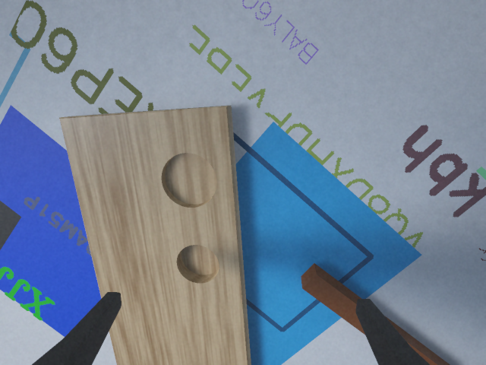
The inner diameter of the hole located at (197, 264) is 0.8 inches.
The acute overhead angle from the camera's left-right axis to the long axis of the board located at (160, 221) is 86 degrees.
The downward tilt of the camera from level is 72 degrees.
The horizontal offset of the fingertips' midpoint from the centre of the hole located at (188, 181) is 1.6 inches.
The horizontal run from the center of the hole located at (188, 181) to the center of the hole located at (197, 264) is 1.5 inches.
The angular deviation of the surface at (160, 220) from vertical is 90 degrees.
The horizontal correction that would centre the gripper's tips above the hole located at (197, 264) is 0.9 inches.
